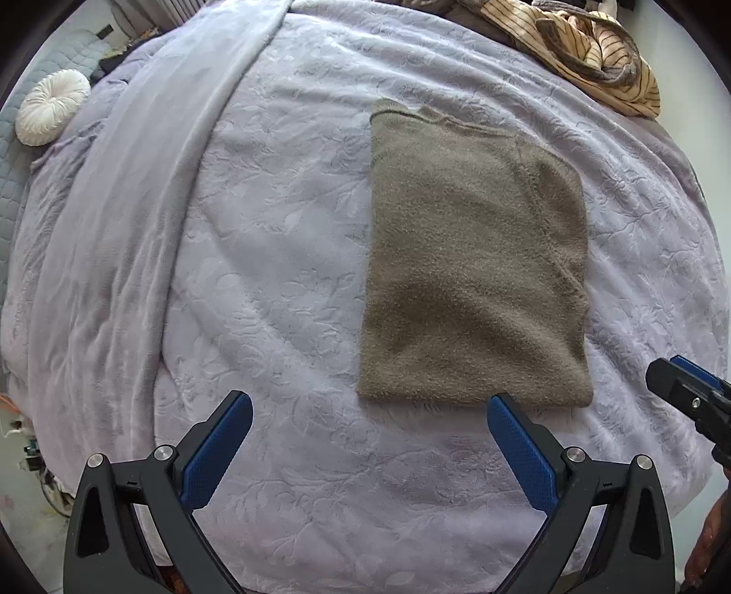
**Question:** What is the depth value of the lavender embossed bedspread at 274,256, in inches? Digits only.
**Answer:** 9.8

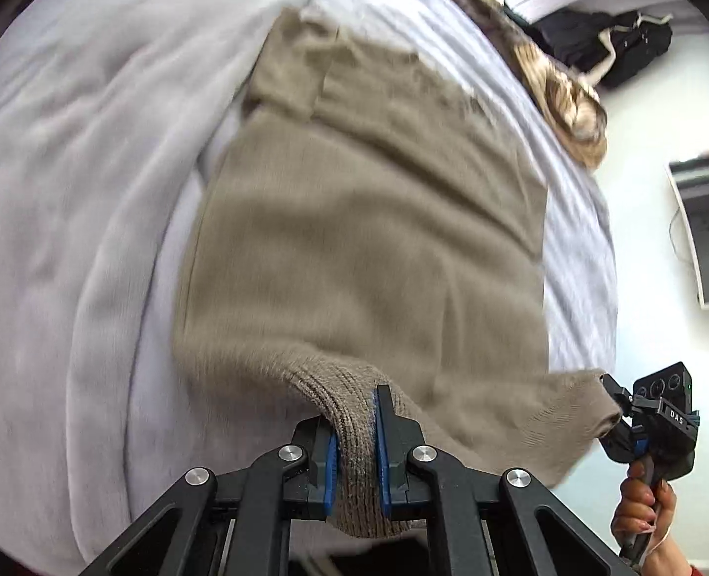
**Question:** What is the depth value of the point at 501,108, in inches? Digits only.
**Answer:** 15.9

